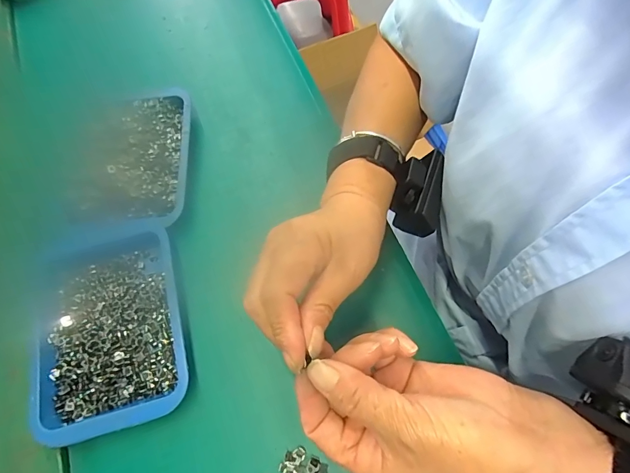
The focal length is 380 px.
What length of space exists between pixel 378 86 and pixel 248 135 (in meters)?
0.144

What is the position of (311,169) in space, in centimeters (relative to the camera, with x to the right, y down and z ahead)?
(-0.4, -6.6, 37.9)

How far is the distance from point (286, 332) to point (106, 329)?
7.48 inches

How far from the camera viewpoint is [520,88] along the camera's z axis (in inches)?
8.59

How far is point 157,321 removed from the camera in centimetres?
31.6

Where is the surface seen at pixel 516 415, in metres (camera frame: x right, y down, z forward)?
(0.102, 0.090, 0.194)

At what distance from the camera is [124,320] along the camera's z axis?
315 millimetres

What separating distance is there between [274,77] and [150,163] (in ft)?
0.586

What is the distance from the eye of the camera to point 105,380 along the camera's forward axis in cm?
29.7

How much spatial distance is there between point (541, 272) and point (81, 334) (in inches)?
13.27

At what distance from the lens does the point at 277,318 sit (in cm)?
20.4

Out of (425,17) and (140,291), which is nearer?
(425,17)

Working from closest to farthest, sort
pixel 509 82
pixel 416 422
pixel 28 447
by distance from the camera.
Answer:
pixel 416 422
pixel 509 82
pixel 28 447

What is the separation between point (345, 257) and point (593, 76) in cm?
15.2

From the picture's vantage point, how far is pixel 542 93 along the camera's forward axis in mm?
205

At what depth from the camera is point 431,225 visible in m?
0.302

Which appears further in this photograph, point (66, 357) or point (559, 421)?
point (66, 357)

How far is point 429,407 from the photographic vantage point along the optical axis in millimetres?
186

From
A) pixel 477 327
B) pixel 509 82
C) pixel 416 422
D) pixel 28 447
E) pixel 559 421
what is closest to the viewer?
pixel 416 422

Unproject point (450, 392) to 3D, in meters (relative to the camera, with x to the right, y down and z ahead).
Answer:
(0.074, 0.086, 0.212)

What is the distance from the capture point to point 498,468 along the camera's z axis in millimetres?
176

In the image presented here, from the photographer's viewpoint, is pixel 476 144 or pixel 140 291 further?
pixel 140 291

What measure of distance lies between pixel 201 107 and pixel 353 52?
2.546 feet
